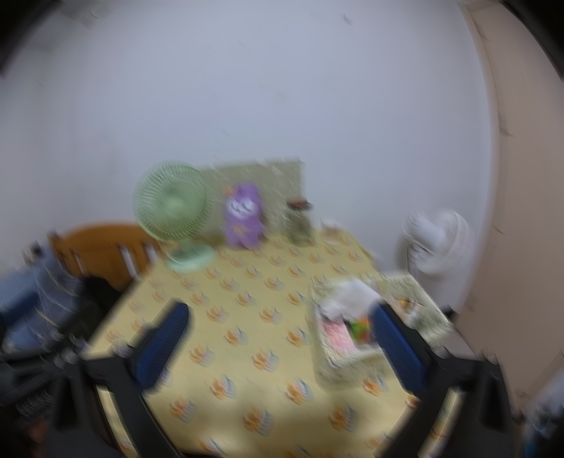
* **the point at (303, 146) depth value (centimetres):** 72.6
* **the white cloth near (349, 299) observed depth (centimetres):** 34.3
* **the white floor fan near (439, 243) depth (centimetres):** 66.2
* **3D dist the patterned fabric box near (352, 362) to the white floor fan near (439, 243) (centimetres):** 68.5
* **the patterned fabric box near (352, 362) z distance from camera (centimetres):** 22.8
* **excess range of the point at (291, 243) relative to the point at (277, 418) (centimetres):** 53.0
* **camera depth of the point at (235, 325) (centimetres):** 41.5
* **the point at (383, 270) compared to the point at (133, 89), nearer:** point at (133, 89)
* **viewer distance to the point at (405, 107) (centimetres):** 64.4
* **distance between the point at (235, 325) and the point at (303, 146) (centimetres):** 62.4
